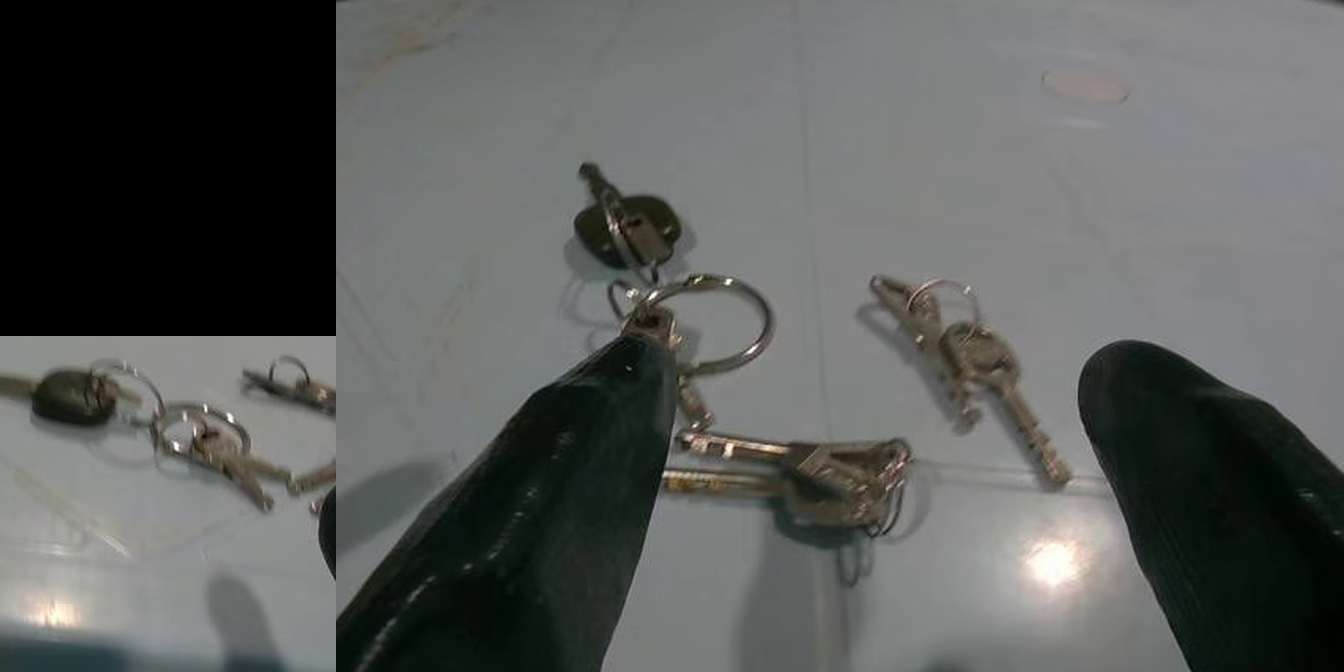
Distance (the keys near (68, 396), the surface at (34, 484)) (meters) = 0.049
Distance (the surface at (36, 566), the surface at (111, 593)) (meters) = 0.023
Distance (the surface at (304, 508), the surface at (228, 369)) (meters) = 0.106
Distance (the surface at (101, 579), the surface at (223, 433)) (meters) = 0.089
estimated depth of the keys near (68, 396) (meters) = 0.223
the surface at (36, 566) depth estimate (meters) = 0.164
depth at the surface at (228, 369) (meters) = 0.294
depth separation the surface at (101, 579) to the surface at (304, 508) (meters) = 0.050
